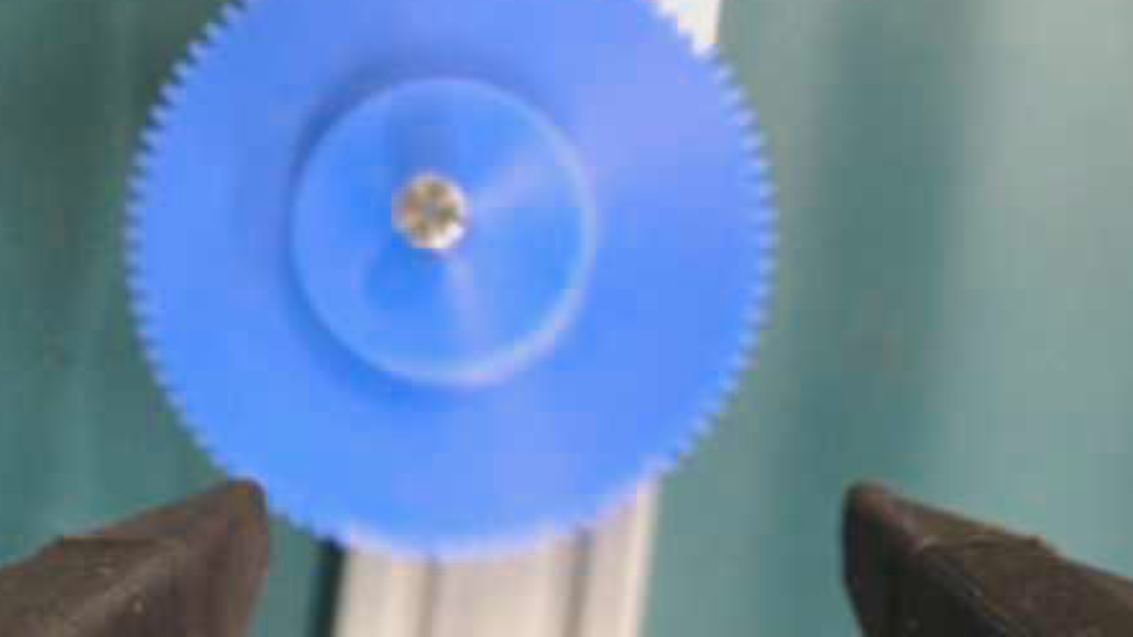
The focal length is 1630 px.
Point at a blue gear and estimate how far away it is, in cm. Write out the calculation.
Position in the image: (469, 400)
Edges: (215, 26), (677, 457)
Apparent size = √((677 − 215)² + (457 − 26)²) = 632 px
Real size ≈ 11.1 cm
Distance = focal length × real size ÷ apparent size = 1630 × 11.1 ÷ 632 = 28.6 cm
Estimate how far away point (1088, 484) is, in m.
0.330
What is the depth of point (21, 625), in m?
0.118
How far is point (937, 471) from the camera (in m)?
0.330
